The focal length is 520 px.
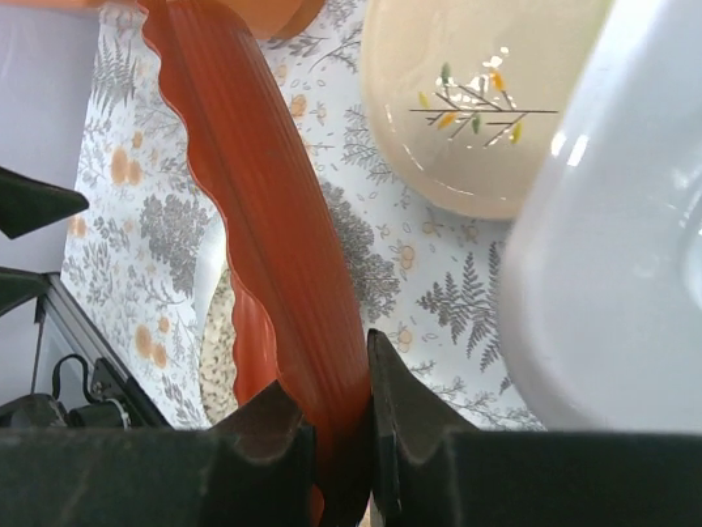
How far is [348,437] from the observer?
9.4cm

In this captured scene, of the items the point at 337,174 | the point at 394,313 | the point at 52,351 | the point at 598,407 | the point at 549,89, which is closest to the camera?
the point at 598,407

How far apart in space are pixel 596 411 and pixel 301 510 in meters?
0.091

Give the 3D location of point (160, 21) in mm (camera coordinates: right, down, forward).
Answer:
(-37, -47, 100)

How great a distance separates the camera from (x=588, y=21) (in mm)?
252

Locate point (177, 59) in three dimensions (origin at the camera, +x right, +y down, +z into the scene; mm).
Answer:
(-32, -37, 94)

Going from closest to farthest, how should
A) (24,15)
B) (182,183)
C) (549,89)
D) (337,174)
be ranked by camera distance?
(549,89) → (337,174) → (182,183) → (24,15)

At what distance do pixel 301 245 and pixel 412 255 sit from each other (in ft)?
0.914

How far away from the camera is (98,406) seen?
625 mm

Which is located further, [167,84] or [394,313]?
[394,313]

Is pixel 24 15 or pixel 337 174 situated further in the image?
pixel 24 15

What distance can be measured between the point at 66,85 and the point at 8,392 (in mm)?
527

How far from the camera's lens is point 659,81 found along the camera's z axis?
12.9cm

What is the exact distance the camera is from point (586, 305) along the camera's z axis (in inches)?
5.90

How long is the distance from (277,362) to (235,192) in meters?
0.028

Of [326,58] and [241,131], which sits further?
[326,58]

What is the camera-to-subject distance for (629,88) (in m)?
0.122

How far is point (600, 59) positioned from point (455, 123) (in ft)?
0.595

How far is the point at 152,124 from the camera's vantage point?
0.586m

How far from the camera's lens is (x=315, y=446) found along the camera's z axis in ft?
0.301

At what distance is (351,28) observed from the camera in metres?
0.392

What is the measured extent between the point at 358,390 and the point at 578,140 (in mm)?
84

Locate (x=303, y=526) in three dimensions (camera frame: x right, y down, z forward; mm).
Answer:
(-7, 39, 75)
